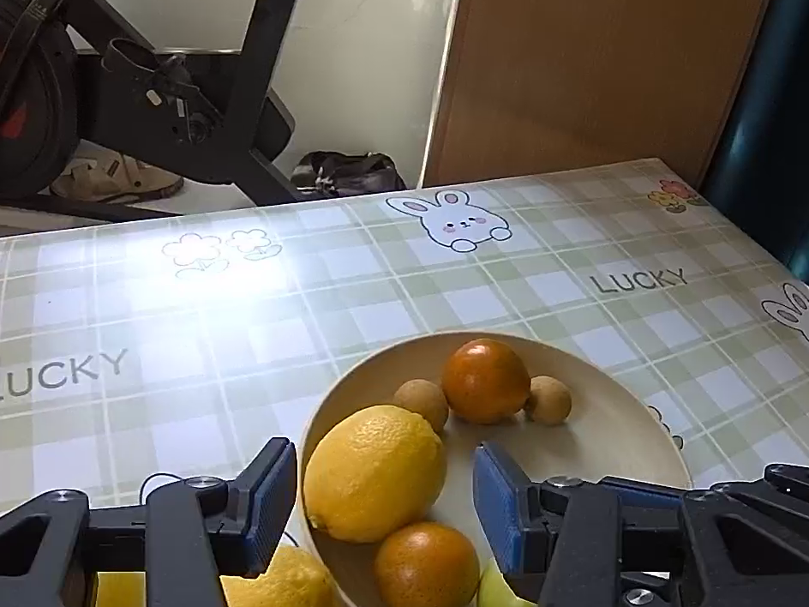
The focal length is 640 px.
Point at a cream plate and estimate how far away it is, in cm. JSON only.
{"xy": [610, 436], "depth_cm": 32.8}
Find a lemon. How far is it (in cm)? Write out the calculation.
Pixel: (377, 471)
Edge pixels: (305, 509), (439, 439)
Apparent size = sqrt((439 - 305)^2 + (509 - 439)^2) = 151 px
Real size: about 6.2 cm
Distance from the camera = focal length * real size / apparent size = 640 * 6.2 / 151 = 26.3 cm
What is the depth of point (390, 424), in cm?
26.0
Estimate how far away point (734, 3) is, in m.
0.52
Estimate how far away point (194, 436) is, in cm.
31.1
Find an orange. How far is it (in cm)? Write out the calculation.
Pixel: (487, 382)
Edge pixels: (470, 342), (501, 420)
Apparent size = sqrt((501 - 470)^2 + (420 - 342)^2) = 84 px
Real size: about 4.3 cm
Distance from the camera = focal length * real size / apparent size = 640 * 4.3 / 84 = 32.8 cm
